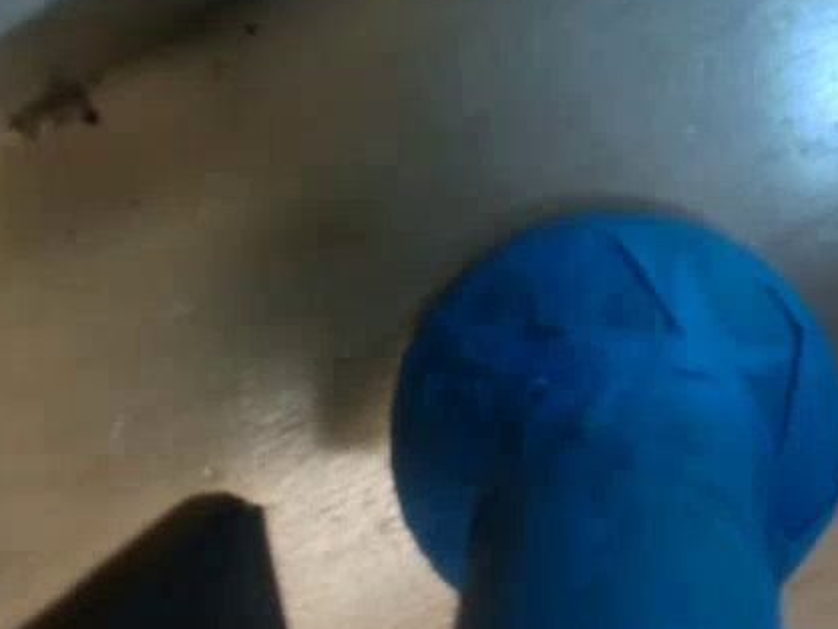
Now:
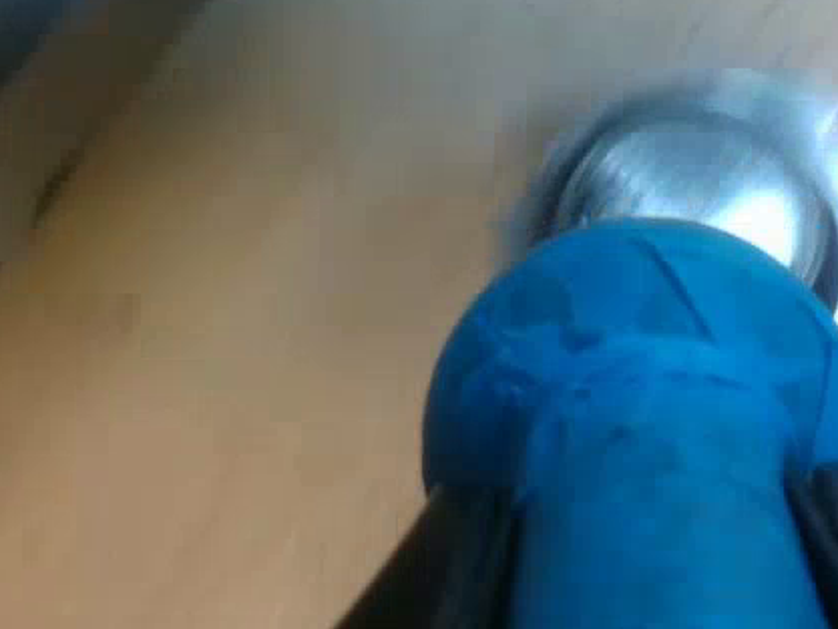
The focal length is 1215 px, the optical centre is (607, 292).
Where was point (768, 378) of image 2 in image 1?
moved
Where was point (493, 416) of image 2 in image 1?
moved
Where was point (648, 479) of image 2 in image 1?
moved
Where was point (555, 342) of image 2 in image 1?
moved
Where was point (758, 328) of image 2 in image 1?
moved
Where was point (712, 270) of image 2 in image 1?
moved
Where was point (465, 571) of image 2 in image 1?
on the gripper
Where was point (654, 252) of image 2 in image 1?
moved
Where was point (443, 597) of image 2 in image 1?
on the gripper
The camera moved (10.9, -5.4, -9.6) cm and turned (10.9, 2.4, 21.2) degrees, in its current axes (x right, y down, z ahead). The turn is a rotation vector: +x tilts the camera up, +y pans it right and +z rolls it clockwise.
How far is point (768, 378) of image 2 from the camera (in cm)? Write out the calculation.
Match in image 1: it moved, so can't triangulate
Estimated depth ~ 11.8 cm
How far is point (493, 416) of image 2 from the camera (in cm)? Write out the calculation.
Match in image 1: it moved, so can't triangulate
Estimated depth ~ 11.8 cm
